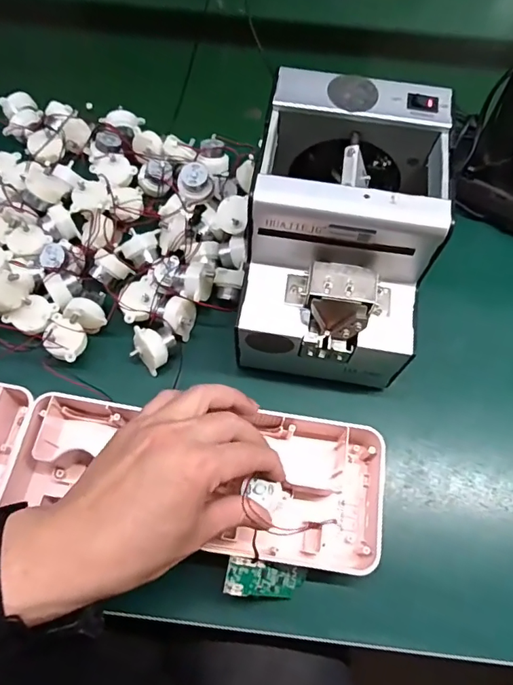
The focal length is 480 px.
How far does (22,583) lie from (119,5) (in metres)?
0.93

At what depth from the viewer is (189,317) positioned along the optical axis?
40.8 cm

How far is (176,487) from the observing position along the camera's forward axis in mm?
250

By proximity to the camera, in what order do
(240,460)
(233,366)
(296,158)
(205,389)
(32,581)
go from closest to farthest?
(32,581)
(240,460)
(205,389)
(296,158)
(233,366)

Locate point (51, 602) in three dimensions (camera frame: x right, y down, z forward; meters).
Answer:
(-0.099, 0.125, 0.231)

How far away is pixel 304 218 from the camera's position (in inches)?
11.90

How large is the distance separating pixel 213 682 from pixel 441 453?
0.823 feet

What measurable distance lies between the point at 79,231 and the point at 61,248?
29 millimetres

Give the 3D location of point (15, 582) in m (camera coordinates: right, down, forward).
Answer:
(-0.116, 0.115, 0.230)

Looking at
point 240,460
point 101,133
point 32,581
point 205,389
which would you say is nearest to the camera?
point 32,581

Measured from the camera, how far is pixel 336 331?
33.3 cm

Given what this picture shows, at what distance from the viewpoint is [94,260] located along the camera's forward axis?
41.1 cm

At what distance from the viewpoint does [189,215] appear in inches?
17.09

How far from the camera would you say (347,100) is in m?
0.32

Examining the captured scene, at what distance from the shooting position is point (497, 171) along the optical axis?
0.45 metres

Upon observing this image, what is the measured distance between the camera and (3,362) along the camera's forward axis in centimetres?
40.2

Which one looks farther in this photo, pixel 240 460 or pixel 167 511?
pixel 240 460

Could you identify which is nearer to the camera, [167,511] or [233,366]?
[167,511]

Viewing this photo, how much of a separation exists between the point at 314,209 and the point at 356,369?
0.431 ft

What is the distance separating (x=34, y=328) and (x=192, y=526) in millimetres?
220

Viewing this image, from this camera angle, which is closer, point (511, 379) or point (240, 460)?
point (240, 460)

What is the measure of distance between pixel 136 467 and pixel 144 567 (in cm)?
5.1

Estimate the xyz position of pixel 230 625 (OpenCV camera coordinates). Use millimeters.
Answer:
(-18, 197, 334)
